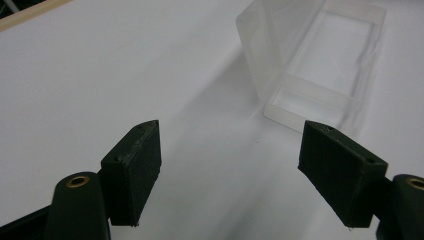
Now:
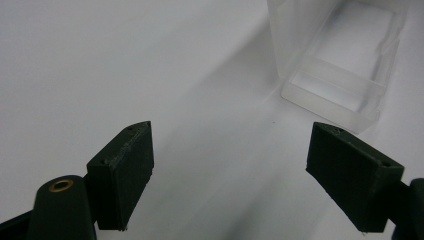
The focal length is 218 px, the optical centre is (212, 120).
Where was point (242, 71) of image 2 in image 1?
[226, 93]
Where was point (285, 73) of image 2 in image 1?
[265, 95]
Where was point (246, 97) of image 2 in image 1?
[230, 119]
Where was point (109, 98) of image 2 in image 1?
[99, 128]
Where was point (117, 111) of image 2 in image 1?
[106, 140]
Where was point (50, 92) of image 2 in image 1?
[42, 125]
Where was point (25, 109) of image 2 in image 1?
[18, 143]
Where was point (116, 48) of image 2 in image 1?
[105, 77]
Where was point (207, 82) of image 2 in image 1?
[192, 106]
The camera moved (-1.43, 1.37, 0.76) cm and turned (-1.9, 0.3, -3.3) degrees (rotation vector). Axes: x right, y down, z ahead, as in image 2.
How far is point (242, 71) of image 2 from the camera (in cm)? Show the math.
Same point in image 1: (226, 93)
Lens distortion: small
Without the rotation = (226, 93) rotated by (1.9, -0.3, 3.3) degrees = (227, 86)
Shift in x = 227 - 242 = -15 px
Pixels from centre = 227 - 212 = 15 px
Depth = (focal length * move right - pixels from centre * move ahead) / shift = (218 * (-1.43) - 15 * 0.76) / (-15) = (-311.74 - 11.4) / (-15) = -323.14 / (-15) = 21.5 cm
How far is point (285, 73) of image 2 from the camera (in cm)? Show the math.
Same point in image 1: (265, 95)
Lens distortion: small
Without the rotation = (265, 95) rotated by (1.9, -0.3, 3.3) degrees = (266, 91)
Shift in x = 266 - 285 = -19 px
Pixels from centre = 266 - 212 = 54 px
Depth = (focal length * move right - pixels from centre * move ahead) / shift = (218 * (-1.43) - 54 * 0.76) / (-19) = (-311.74 - 41.04) / (-19) = -352.78 / (-19) = 18.6 cm
